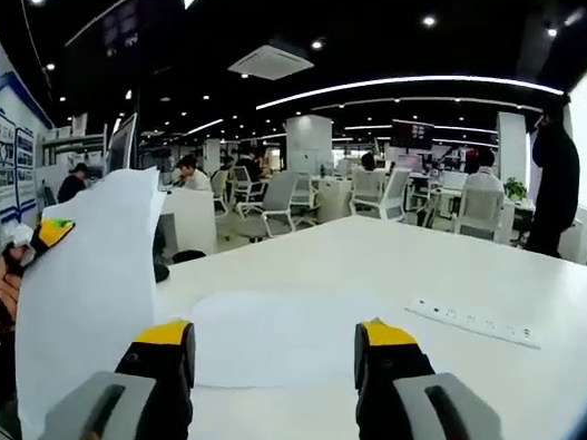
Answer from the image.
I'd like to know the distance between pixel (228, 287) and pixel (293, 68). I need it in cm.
349.5 cm
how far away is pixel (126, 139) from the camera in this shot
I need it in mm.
512 mm
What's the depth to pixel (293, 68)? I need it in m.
2.969 m
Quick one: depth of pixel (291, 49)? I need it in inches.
100.4 in
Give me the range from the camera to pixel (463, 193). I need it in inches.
70.3 in
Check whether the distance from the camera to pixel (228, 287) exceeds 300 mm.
Yep
